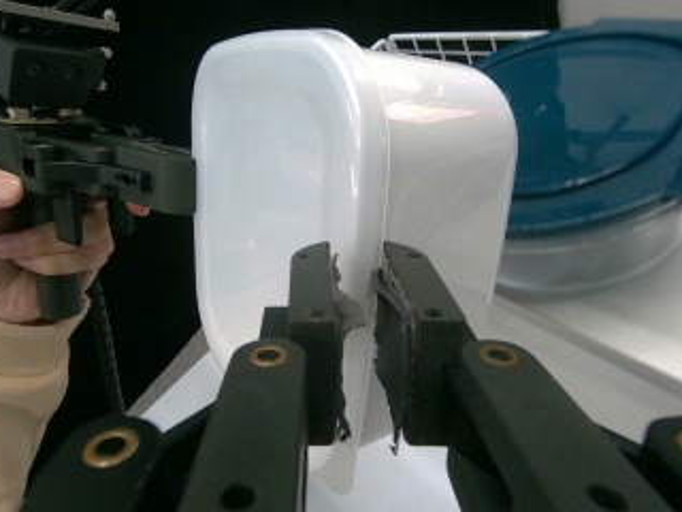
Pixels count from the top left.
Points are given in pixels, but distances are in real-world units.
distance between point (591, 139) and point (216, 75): 15.7 cm
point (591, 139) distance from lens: 20.1 cm
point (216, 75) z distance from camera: 17.5 cm
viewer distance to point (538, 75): 24.6 cm
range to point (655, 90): 20.4 cm
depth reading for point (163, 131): 109.8 cm
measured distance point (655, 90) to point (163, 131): 108.3 cm
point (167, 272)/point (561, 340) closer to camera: point (561, 340)
